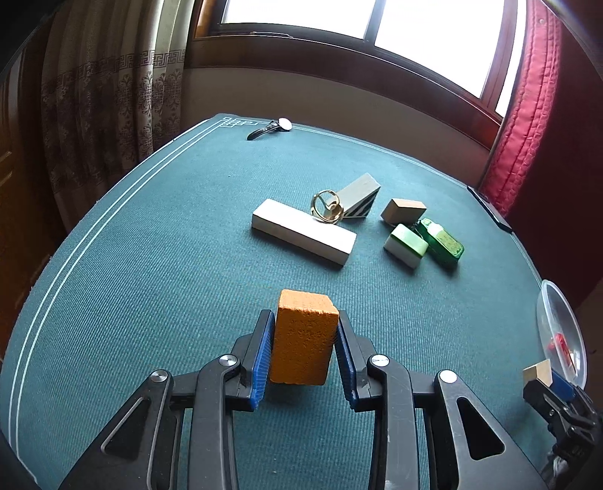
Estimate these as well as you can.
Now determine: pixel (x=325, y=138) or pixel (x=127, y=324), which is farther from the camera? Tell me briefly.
Of the two, pixel (x=325, y=138) and pixel (x=127, y=324), the farther is pixel (x=325, y=138).
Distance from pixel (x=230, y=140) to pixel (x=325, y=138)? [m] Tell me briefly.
From pixel (x=325, y=138) to pixel (x=230, y=140) it is 0.194 m.
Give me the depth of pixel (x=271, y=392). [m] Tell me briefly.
In camera coordinates, pixel (x=271, y=392) has a depth of 0.117 m.
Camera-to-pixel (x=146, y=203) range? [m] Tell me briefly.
The range from the camera to pixel (x=146, y=203) is 0.202 m.
